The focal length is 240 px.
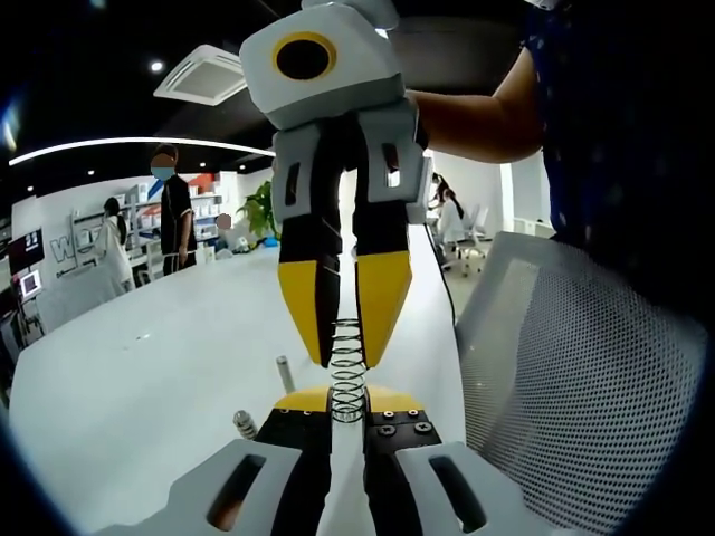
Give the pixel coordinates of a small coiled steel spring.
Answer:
[346,362]

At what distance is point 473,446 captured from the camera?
0.15 metres

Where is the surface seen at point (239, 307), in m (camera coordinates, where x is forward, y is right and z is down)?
(0.499, -0.261, 0.071)

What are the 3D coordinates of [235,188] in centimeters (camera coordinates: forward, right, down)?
(573.1, -330.3, -248.4)

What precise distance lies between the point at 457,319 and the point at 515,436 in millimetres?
247

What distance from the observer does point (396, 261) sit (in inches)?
3.57

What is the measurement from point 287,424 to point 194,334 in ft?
1.38

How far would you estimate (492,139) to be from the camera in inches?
8.27

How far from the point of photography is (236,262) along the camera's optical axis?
101.8 centimetres

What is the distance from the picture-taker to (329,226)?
0.11 metres

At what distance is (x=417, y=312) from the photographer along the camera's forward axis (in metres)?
0.42

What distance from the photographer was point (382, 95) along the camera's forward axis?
9.5 cm

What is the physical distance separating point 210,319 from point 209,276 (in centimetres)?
47.8

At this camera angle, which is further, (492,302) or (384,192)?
(492,302)

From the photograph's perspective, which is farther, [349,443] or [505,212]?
[505,212]

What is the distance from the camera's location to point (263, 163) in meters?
5.65

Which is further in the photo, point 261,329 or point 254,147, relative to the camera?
point 254,147

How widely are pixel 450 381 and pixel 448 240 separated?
135.44 inches
